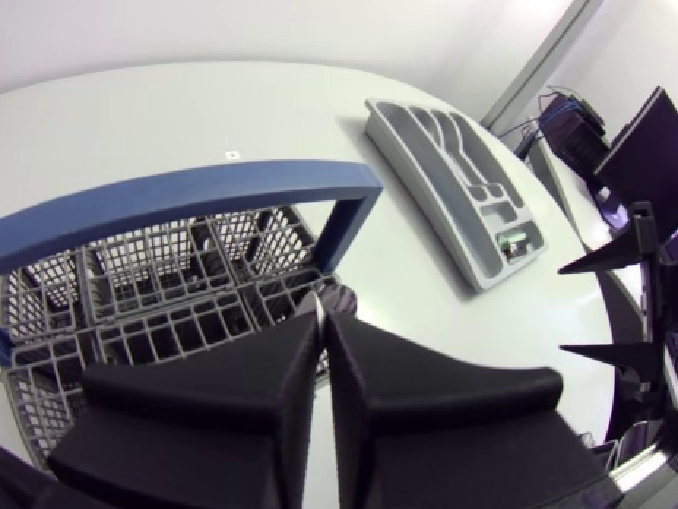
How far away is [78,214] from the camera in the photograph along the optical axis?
0.076 meters

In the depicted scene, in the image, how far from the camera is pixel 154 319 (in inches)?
6.28

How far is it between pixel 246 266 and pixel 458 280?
34.0 cm

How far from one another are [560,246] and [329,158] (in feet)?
1.956

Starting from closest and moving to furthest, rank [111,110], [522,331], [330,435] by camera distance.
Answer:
1. [330,435]
2. [111,110]
3. [522,331]

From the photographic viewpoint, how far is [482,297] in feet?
1.497

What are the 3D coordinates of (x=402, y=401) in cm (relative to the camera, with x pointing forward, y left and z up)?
(3.9, -0.8, -1.9)

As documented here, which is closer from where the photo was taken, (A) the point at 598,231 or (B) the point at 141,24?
(B) the point at 141,24

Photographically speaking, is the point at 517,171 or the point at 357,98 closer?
the point at 357,98

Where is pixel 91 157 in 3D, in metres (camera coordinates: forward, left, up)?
(0.313, 0.306, 0.116)

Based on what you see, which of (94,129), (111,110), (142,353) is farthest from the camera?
(111,110)

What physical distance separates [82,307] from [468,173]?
0.648m

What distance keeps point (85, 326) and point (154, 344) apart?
0.042m

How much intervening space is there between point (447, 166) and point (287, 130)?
0.265m

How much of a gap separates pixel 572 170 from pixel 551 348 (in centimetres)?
102.8

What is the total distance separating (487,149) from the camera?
0.633 m

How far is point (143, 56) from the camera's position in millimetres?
432

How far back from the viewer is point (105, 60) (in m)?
0.391

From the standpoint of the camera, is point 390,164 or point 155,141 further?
point 390,164

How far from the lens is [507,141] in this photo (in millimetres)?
1328

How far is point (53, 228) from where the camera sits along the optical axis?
71 millimetres

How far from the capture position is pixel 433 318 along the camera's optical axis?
398mm

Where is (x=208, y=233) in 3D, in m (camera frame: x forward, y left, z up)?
(0.204, 0.085, 0.013)
